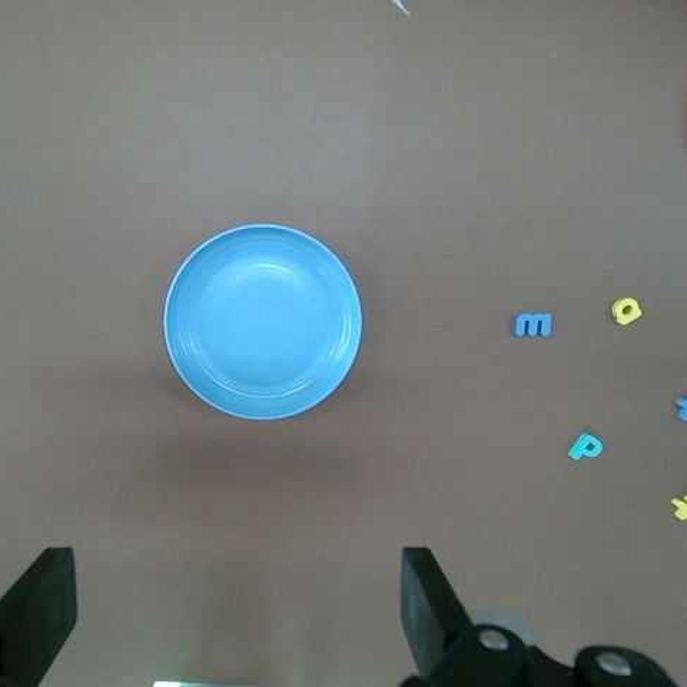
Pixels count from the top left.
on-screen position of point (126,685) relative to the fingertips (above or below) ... Below.
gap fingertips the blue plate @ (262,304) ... 0.416 m.
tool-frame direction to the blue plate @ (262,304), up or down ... Up.
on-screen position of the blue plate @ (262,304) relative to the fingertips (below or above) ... Above.
